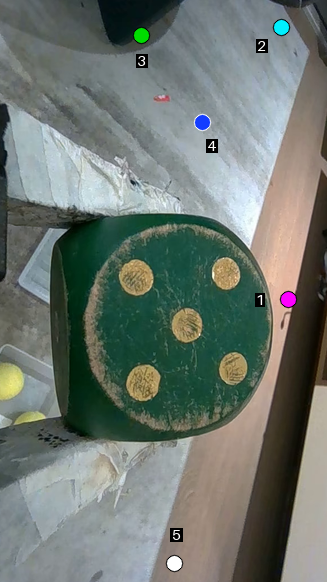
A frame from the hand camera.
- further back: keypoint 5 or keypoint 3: Keypoint 3.
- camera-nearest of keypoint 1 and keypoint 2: Keypoint 1.
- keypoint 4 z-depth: 1.15 metres.
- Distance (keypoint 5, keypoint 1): 0.92 metres.
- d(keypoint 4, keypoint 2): 0.89 metres.
